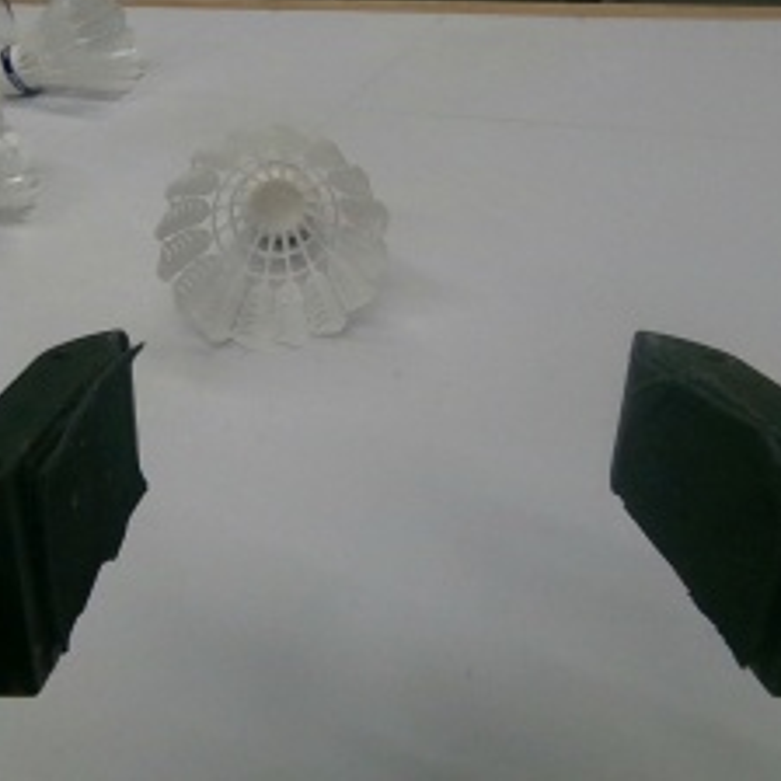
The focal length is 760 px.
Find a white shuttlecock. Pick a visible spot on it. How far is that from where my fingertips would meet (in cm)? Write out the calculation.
Where the fingertips would meet: at (375, 420), depth ~ 11.2 cm
White shuttlecock: at (273, 259), depth ~ 22.2 cm
Ahead = object depth - fingertip depth = 22.2 - 11.2 = 11.0 cm
Right of the fingertips ~ -2.1 cm
Down from the fingertips ~ -3.9 cm
Total distance = sqrt(ahead**2 + right**2 + down**2) = sqrt(11.0**2 + (-2.1)**2 + (-3.9)**2) = 11.9 cm
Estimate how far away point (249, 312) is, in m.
0.223
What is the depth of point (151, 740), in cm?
13.5
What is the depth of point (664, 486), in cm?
9.1
